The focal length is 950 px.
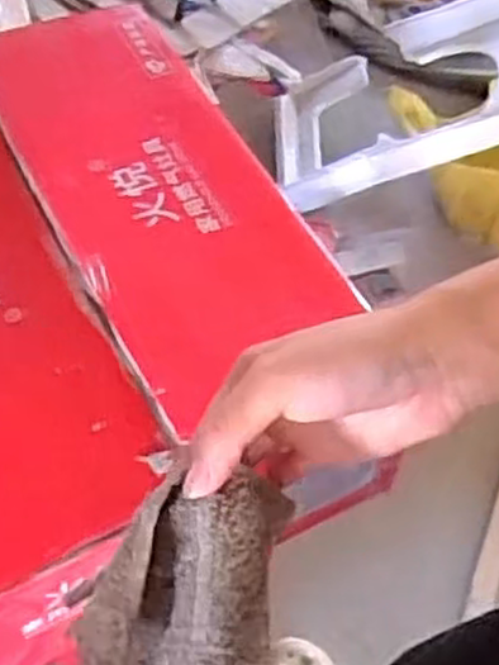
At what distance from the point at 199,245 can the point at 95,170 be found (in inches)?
3.76

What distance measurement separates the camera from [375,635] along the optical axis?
130.9 cm

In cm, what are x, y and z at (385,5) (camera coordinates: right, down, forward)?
(28.6, -68.6, 198.2)

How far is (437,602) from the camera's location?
129.5 centimetres

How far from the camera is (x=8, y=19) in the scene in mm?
1175

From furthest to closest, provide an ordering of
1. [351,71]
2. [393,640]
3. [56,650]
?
[351,71]
[393,640]
[56,650]

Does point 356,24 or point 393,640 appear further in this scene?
point 356,24

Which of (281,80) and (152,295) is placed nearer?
(152,295)

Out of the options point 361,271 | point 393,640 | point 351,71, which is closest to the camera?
point 393,640

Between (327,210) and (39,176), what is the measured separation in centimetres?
107.5

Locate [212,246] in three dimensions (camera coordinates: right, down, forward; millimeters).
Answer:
(-25, -57, 626)

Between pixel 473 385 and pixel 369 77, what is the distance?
4.995ft

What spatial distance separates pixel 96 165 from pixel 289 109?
1.181 meters

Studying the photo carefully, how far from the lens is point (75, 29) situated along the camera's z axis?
2.378 ft

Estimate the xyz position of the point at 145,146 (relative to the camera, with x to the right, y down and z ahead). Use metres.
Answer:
(-0.074, -0.132, 0.667)

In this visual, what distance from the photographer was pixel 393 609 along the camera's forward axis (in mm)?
1301

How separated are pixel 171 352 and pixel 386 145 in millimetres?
1103

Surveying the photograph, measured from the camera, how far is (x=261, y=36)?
4.725ft

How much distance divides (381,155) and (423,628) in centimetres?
75.6

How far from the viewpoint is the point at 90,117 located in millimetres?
673

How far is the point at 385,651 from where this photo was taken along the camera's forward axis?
131.0 cm

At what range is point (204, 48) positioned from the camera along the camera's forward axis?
1.274m

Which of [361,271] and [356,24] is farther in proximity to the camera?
[356,24]
